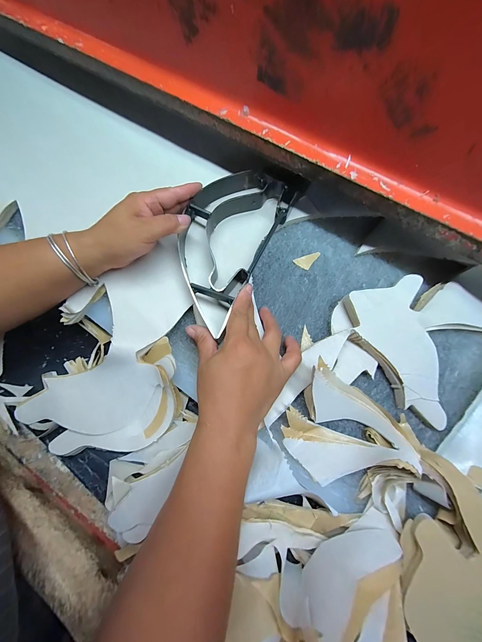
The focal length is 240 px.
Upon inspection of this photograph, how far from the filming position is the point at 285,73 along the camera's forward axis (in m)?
0.24

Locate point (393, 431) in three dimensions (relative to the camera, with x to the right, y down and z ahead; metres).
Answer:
(0.157, 0.115, 0.249)

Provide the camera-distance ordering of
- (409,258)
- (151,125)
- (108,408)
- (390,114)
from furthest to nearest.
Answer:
(151,125) > (409,258) > (108,408) > (390,114)

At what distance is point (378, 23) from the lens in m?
0.18

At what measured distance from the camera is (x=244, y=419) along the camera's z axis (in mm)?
218

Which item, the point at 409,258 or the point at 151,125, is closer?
the point at 409,258

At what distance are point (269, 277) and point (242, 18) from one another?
249mm

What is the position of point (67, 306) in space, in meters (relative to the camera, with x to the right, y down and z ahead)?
(-0.210, -0.018, 0.292)

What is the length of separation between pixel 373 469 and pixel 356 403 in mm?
68

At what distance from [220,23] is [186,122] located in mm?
113

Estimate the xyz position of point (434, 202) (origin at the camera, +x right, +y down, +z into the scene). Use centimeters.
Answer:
(19.5, -11.9, 24.3)

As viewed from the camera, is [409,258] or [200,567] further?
[409,258]

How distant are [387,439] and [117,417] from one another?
0.30 meters

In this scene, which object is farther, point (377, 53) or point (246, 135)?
point (246, 135)

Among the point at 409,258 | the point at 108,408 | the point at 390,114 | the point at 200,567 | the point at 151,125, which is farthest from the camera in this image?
the point at 151,125

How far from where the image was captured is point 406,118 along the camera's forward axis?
0.694 feet

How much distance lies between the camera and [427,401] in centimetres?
25.9

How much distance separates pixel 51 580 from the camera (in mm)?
219

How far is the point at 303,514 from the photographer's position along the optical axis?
0.843ft

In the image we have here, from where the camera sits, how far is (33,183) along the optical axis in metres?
0.56

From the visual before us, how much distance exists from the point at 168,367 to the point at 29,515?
19.6 centimetres

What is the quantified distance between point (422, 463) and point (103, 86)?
639 mm

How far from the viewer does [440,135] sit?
22.2 cm
